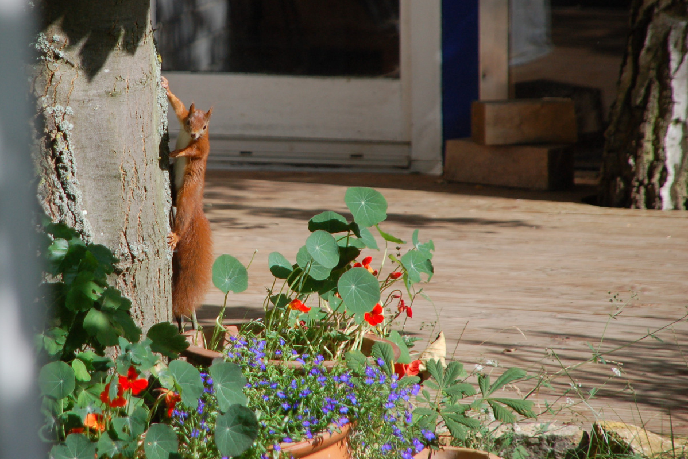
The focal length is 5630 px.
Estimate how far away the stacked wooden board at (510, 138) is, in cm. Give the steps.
Opposite edges: (445, 143), (575, 143)
Real span: about 33.0 cm
Span in pixels = 575 - 445 = 130 px
Depth = focal length * real span / span in pixels = 5630 * 33.0 / 130 = 1429.2 cm
